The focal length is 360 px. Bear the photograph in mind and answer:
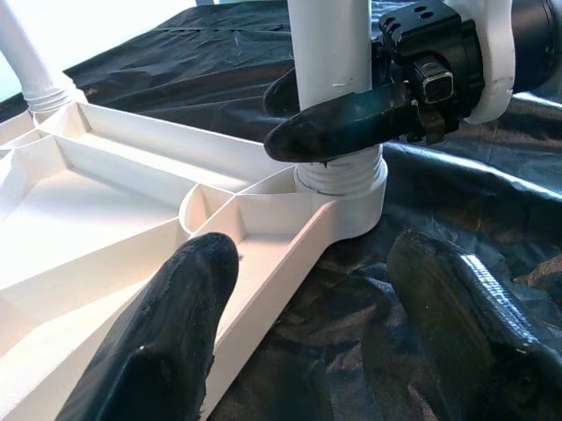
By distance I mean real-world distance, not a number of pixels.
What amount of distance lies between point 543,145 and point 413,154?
0.090 meters

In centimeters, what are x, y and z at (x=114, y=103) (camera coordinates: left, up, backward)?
(19.7, 12.6, -41.6)

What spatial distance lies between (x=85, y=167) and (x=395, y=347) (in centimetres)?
27.9

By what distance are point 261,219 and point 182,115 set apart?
0.207 metres

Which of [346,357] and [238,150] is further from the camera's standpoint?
[238,150]

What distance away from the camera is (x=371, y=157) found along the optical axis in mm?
195

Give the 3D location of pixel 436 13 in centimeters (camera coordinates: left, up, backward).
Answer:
(-6.6, 8.7, -15.6)

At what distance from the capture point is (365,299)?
0.186 m

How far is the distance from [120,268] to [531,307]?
0.678 feet

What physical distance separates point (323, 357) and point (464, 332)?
11.2cm

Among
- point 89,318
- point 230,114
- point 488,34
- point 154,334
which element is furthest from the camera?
point 230,114

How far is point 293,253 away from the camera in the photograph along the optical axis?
18.0cm

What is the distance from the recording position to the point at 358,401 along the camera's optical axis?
15.0 cm

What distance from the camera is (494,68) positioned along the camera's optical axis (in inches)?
5.90

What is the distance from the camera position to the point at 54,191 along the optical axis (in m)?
0.290

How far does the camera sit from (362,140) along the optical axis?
166 mm

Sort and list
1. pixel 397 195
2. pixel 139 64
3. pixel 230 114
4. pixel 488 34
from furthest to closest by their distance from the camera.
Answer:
pixel 139 64
pixel 230 114
pixel 397 195
pixel 488 34

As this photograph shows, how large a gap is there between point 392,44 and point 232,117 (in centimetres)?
21.6

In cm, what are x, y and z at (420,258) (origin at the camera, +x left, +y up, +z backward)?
(-3.2, -1.1, -8.4)

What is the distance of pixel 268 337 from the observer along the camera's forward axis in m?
0.180

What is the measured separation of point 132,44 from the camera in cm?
60.4

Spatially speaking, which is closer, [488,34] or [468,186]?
[488,34]

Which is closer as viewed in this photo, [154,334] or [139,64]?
[154,334]
